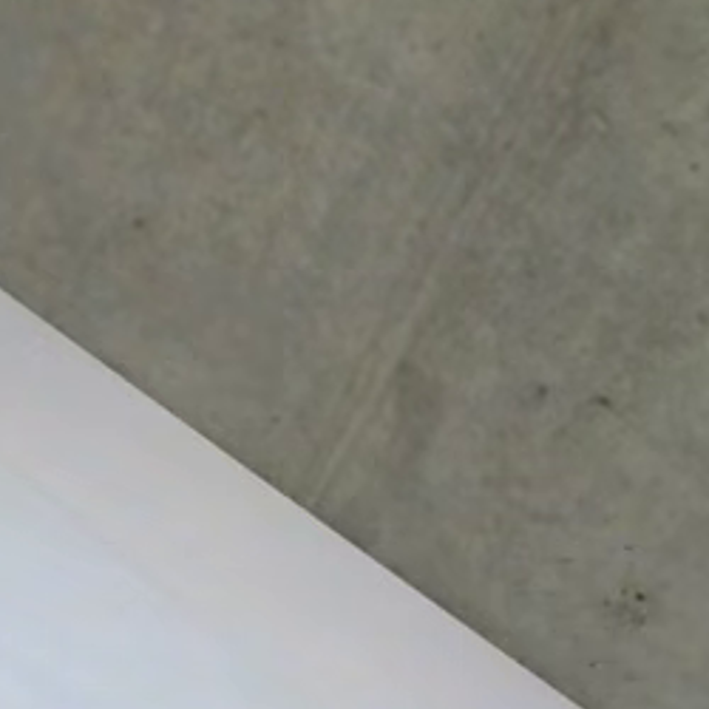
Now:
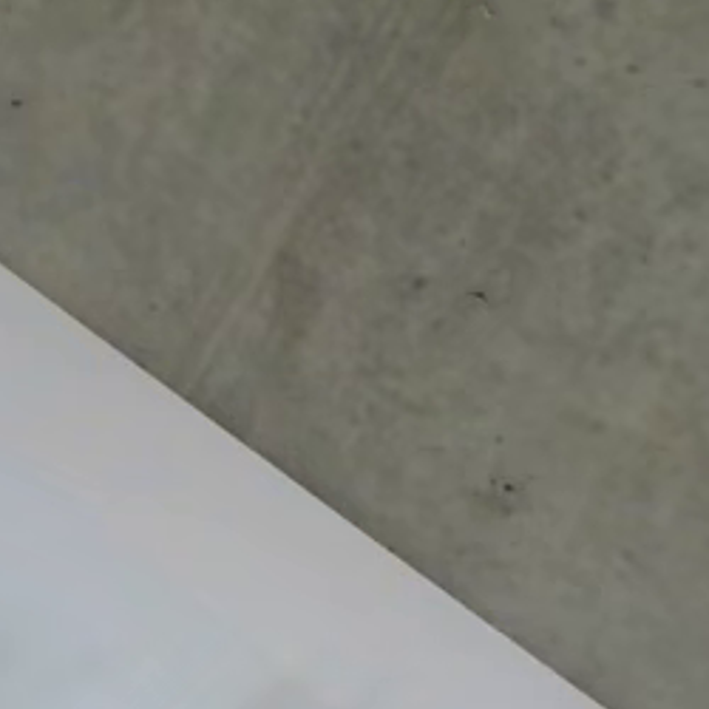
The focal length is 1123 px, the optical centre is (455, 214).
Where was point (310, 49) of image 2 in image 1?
[425, 163]
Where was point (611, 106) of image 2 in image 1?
out of view
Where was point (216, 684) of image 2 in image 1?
out of view
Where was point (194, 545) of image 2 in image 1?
[334, 667]
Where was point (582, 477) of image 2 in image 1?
out of view
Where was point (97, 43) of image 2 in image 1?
[217, 163]
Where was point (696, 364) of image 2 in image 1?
out of view
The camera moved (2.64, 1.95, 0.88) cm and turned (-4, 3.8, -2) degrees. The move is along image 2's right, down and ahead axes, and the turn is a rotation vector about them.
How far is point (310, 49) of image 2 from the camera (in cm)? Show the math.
Match in image 1: (425, 163)
Lens distortion: small
With the camera's turn undone = (425, 163) rotated by (4, -3.8, 2) degrees = (353, 81)
Parallax in x = 353 - 310 = 43 px
Pixels from centre = 353 - 455 = -102 px
Depth = (focal length * move right - pixels from centre * move ahead) / parallax = (1123 * 2.64 - (-102) * 0.88) / 43 = (2964.72 - (-89.76)) / 43 = 3054.48 / 43 = 71.0 cm
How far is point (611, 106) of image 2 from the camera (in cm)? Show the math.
Match in image 1: out of view, so can't triangulate
Estimated depth ~ 65.8 cm
